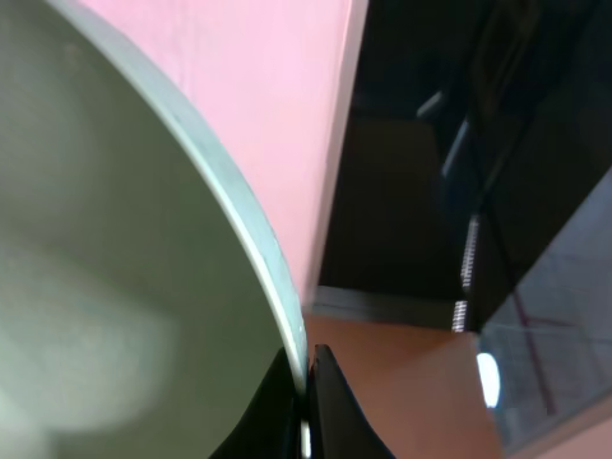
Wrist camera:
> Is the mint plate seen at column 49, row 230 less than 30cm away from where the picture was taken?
Yep
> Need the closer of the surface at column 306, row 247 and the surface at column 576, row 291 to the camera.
Of the two, the surface at column 306, row 247 and the surface at column 576, row 291, the one nearest the camera is the surface at column 306, row 247.
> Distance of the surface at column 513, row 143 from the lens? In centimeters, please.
The camera is separated from the surface at column 513, row 143 by 76.4cm.
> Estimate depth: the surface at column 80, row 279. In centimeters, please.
The surface at column 80, row 279 sits 13.2cm from the camera.
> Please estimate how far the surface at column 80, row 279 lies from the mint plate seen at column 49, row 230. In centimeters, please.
The mint plate seen at column 49, row 230 lies at a distance from the surface at column 80, row 279 of about 1.8cm.
